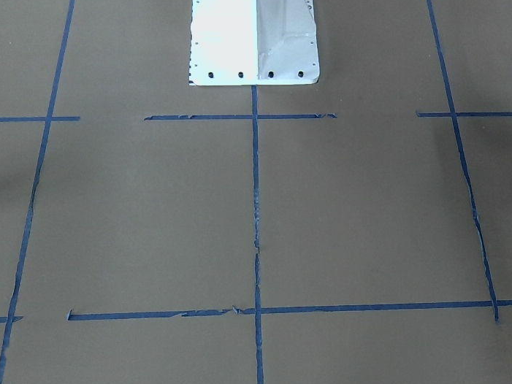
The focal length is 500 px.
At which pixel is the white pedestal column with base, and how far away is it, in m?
(241, 34), 1.000 m
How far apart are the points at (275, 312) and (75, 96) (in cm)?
59.4
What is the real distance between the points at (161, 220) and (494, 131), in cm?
67.2
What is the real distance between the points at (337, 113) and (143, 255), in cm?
46.9
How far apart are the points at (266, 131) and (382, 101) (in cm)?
24.6
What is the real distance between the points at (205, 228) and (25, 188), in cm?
33.9
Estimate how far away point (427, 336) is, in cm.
83.2
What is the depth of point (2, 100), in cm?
98.7
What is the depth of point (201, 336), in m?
0.81
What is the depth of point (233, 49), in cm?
103.7
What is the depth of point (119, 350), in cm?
80.2
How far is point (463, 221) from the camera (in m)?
0.92
